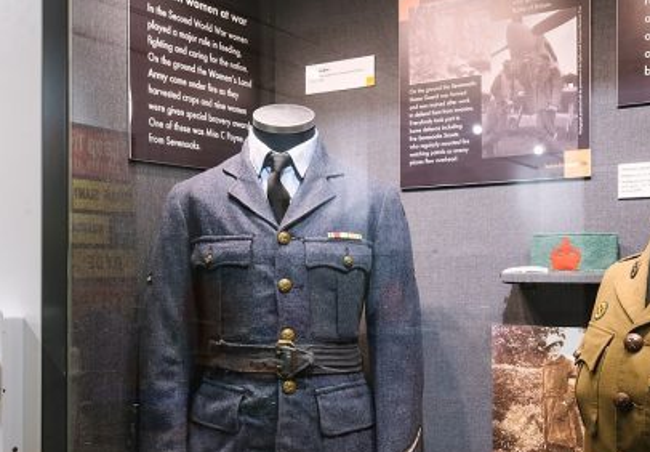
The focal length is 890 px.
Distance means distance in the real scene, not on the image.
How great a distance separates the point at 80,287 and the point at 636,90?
43.0 inches

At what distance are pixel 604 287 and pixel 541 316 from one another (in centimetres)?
14

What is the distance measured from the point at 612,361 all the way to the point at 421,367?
377 mm

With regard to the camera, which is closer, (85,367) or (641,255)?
(641,255)

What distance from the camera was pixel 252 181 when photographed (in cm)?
174

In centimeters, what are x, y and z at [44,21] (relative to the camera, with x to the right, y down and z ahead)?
(-56, -41, 176)

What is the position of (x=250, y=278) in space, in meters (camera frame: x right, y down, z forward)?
(-0.14, 0.10, 1.71)

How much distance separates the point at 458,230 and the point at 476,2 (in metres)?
0.41

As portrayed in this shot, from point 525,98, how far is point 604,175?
0.19 metres

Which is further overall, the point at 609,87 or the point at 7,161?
the point at 7,161

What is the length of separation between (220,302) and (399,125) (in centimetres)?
48

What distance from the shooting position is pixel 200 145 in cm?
177

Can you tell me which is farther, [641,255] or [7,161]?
[7,161]

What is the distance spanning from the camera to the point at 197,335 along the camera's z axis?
1736mm

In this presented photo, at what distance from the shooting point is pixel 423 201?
1.68m

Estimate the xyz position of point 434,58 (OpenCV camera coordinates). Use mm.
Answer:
(201, -308, 1663)

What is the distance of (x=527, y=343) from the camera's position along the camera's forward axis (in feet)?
5.31

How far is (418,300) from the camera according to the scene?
1680 mm

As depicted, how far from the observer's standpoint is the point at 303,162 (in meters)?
1.73

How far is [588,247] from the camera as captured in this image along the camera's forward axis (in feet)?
5.06

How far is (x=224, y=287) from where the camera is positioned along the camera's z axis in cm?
172
